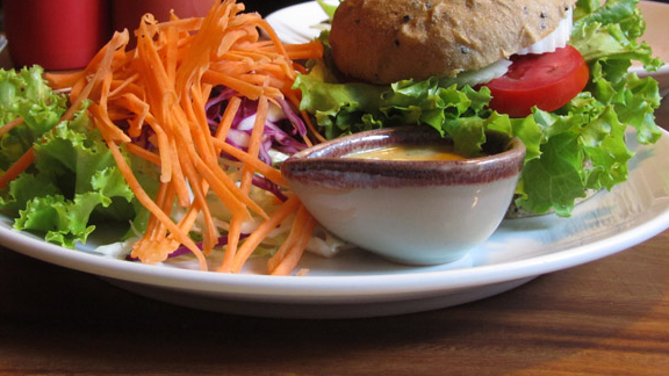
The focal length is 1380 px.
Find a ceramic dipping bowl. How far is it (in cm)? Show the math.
Position in the image: (408, 194)
Edge pixels: (289, 185), (512, 196)
Size in the image = √((512 − 289)² + (196 − 185)²) = 223 px
Physical size ≈ 7.7 cm
Distance from the camera = focal length × physical size ÷ size in the image = 1380 × 7.7 ÷ 223 = 47.7 cm
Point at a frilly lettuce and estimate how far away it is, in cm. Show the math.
Position in the image: (546, 135)
Edge pixels: (302, 107), (657, 103)
Size in the image = √((657 − 302)² + (107 − 103)²) = 355 px
Physical size ≈ 14.1 cm
Distance from the camera = focal length × physical size ÷ size in the image = 1380 × 14.1 ÷ 355 = 54.8 cm
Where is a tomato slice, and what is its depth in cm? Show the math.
Position in the image: (539, 81)
Edge pixels: (491, 100), (585, 64)
Size in the image = √((585 − 491)² + (100 − 64)²) = 101 px
Physical size ≈ 4.1 cm
Distance from the camera = focal length × physical size ÷ size in the image = 1380 × 4.1 ÷ 101 = 56.0 cm
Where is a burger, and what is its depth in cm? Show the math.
Position in the image: (494, 69)
Edge pixels: (323, 34), (657, 103)
Size in the image = √((657 − 323)² + (103 − 34)²) = 341 px
Physical size ≈ 13.8 cm
Distance from the camera = focal length × physical size ÷ size in the image = 1380 × 13.8 ÷ 341 = 55.8 cm
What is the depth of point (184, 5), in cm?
71.8
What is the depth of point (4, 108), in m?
0.56
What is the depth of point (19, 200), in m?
0.51
